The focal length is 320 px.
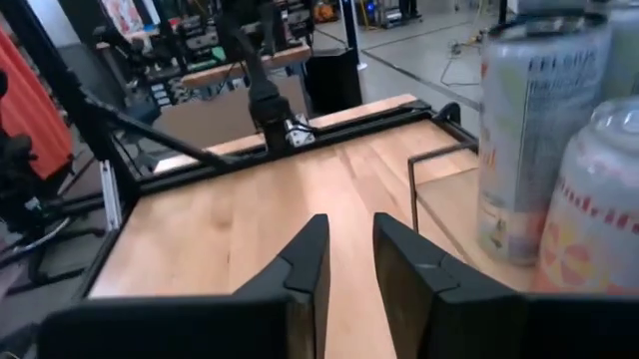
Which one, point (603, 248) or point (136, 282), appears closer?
point (603, 248)

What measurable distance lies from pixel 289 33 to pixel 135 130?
0.419 m

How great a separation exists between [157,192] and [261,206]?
0.306 metres

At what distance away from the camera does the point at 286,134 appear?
764 millimetres

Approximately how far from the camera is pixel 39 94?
3.082 m

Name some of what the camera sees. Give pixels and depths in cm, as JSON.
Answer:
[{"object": "tall pale can", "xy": [535, 140], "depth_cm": 17.4}, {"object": "pink-patterned can", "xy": [599, 219], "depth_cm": 13.0}]

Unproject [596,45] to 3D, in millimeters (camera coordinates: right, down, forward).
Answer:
(134, -65, 156)

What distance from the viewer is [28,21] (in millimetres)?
563

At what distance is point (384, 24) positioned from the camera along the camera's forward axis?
561.1cm

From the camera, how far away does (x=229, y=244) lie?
0.544 m

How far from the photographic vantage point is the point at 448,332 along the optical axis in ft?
0.180

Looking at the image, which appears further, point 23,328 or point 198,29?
point 23,328

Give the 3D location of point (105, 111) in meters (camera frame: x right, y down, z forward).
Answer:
(-0.434, -0.139, 0.652)

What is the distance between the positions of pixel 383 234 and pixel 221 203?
613 mm

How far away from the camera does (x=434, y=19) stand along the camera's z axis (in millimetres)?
5310

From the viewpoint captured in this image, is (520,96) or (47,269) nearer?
(520,96)

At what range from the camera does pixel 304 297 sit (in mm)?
61

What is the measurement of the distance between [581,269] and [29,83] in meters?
4.111
